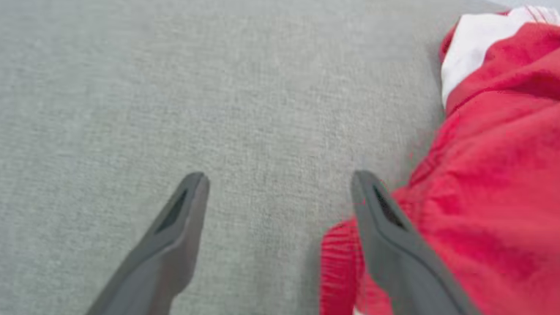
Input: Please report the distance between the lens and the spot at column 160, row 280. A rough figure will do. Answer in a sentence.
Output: It's about 7 centimeters away.
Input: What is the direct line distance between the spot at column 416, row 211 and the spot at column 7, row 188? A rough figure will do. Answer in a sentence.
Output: They're about 17 centimeters apart.
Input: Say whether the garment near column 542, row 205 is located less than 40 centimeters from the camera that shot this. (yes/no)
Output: yes
